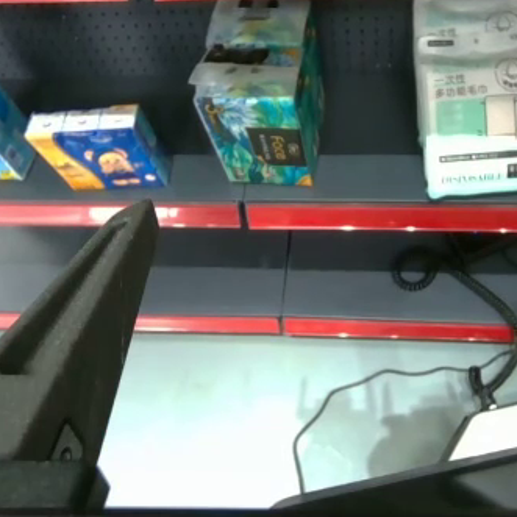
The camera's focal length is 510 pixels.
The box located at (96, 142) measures 16.2 cm across.
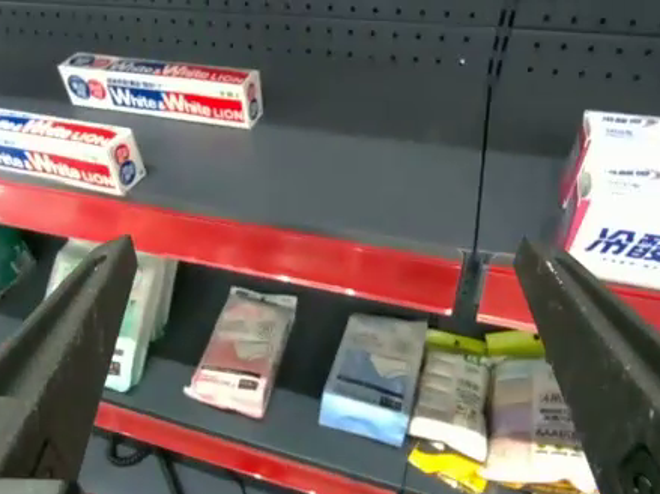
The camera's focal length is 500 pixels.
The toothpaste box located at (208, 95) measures 5.0 cm across.
